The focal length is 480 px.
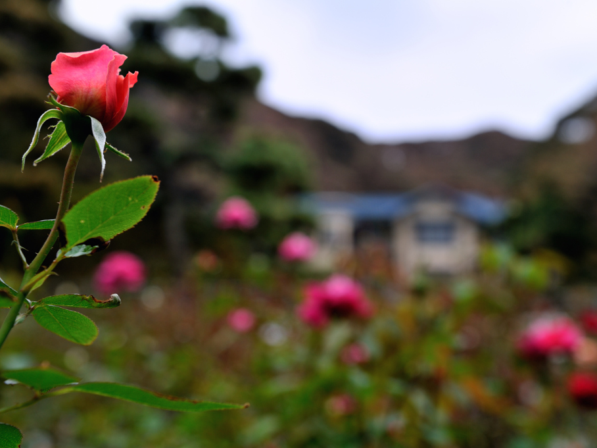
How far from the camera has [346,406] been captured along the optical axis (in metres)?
0.99

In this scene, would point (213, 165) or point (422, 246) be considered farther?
point (422, 246)

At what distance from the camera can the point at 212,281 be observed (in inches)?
76.4

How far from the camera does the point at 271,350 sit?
1.33m

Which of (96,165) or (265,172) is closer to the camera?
(96,165)

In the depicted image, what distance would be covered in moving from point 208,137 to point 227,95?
87cm

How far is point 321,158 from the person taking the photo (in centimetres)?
2977

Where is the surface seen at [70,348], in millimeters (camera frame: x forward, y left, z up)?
(2402, 1128, -613)

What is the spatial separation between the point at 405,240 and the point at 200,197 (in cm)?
776

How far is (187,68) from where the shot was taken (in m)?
8.28

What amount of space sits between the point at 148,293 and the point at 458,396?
2.63 meters

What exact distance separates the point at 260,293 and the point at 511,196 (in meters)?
11.2

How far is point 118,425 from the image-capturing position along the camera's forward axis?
1318mm

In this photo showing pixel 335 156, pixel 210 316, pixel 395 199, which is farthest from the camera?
pixel 335 156

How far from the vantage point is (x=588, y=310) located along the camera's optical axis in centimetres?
178

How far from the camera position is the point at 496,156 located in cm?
3124

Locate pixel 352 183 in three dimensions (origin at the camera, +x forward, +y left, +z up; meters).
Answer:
(27.82, -3.12, 2.31)

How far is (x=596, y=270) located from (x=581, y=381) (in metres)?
9.29

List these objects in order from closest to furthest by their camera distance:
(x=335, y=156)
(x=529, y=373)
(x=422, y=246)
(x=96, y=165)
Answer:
(x=529, y=373) < (x=96, y=165) < (x=422, y=246) < (x=335, y=156)

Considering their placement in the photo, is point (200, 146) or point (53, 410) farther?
point (200, 146)

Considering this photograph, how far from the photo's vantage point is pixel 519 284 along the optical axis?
119cm

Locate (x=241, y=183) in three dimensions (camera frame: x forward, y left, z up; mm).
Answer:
(9290, 1089, 769)

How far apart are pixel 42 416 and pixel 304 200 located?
382 inches
